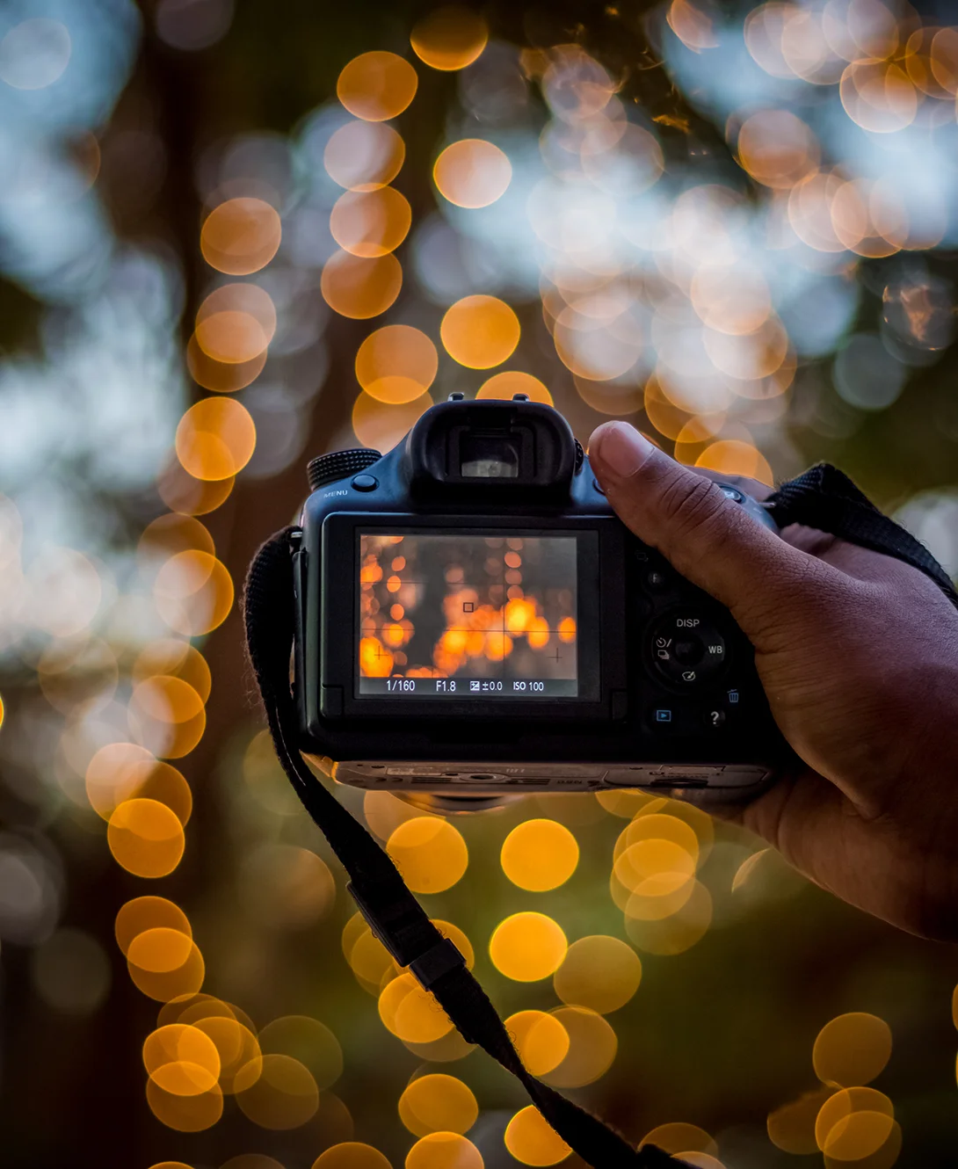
At what distance from the camera does the camera mode dial at column 340, row 466 appear? Answer: 16.4 inches
Is the camera lcd screen small enough across to fit a 4 inches opening? Answer: yes
What's the span of the camera mode dial at column 340, row 466 along its longest direction? Answer: 0.8 inches
What is the real-world size of the camera at its longest? Answer: 5.4 inches
So how far is the camera mode dial at column 340, row 466 from the camera lcd screen at column 467, row 616? Answer: 2.3 inches
